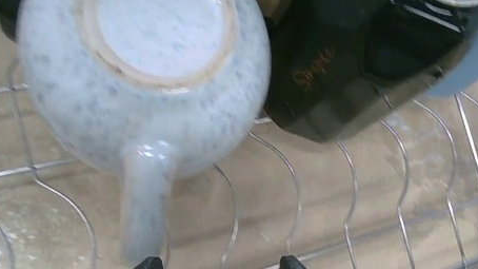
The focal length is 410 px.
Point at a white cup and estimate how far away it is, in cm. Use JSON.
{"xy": [143, 39], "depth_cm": 12.9}
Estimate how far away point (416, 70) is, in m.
0.17
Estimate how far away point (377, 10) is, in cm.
14.2
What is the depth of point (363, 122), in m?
0.22
